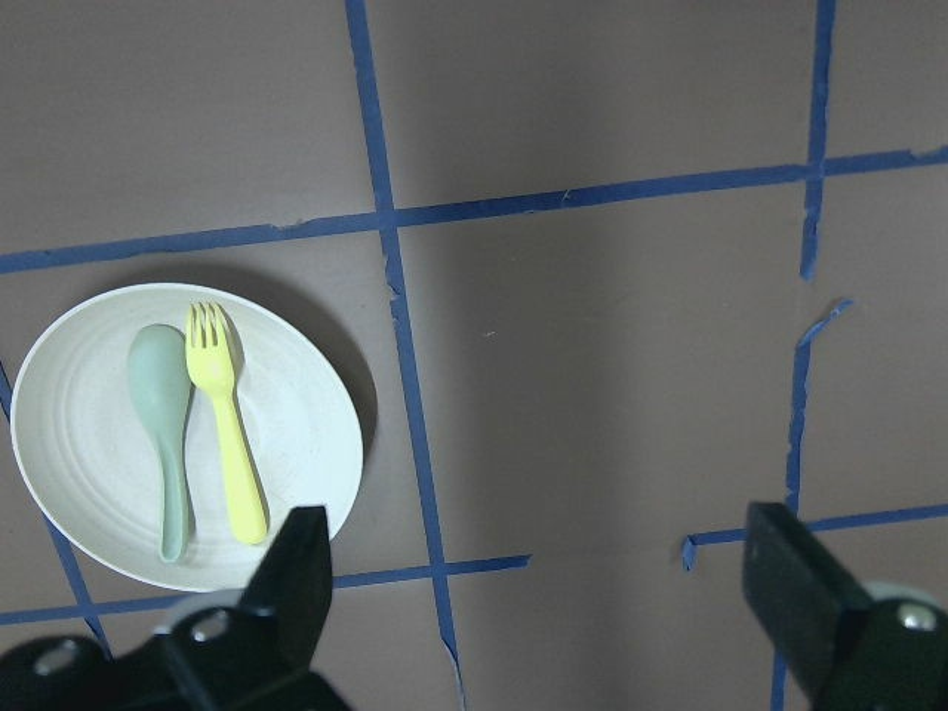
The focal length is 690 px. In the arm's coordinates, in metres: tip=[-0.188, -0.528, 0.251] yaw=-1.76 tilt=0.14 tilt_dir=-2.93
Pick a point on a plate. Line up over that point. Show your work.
Plate: pixel (86, 459)
Spot straight below the gripper: (490, 277)
Gap right in the image ~ -0.250 m
Gap up in the image ~ -0.108 m
Image right, in the arm's axes = (cos(yaw), sin(yaw)) = (cos(-1.76), sin(-1.76)) = (-0.188, -0.982)
Image up, in the arm's axes = (-sin(yaw), cos(yaw)) = (0.982, -0.188)
Move = gap right * image right + gap up * image up = -0.250 * (-0.188, -0.982) + (-0.108) * (0.982, -0.188) = (-0.059, 0.266) m
Target = tip + move = (-0.188, -0.528) + (-0.059, 0.266) = (-0.247, -0.262) m
Distance to move = sqrt((-0.059)**2 + 0.266**2) = 0.272 m
Lined up before moving (within 0.02 m)? 0.272 >= 0.02, so no
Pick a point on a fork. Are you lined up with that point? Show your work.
Fork: pixel (209, 356)
Spot straight below the gripper: (490, 277)
Gap right in the image ~ -0.159 m
Gap up in the image ~ -0.038 m
Image right, in the arm's axes = (cos(yaw), sin(yaw)) = (cos(-1.76), sin(-1.76)) = (-0.188, -0.982)
Image up, in the arm's axes = (-sin(yaw), cos(yaw)) = (0.982, -0.188)
Move = gap right * image right + gap up * image up = -0.159 * (-0.188, -0.982) + (-0.038) * (0.982, -0.188) = (-0.007, 0.163) m
Target = tip + move = (-0.188, -0.528) + (-0.007, 0.163) = (-0.195, -0.365) m
Distance to move = sqrt((-0.007)**2 + 0.163**2) = 0.163 m
Lined up (within 0.02 m)? 0.163 >= 0.02, so no
